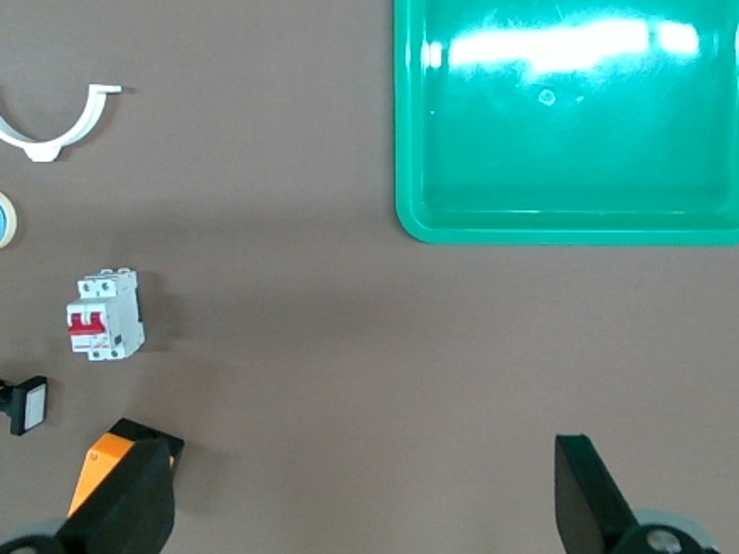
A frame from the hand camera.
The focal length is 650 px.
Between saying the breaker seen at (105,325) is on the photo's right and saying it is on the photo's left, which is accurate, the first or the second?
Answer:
the second
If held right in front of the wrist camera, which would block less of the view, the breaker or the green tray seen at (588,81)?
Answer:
the breaker
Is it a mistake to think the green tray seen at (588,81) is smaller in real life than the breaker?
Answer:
yes
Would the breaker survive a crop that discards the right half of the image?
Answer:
yes
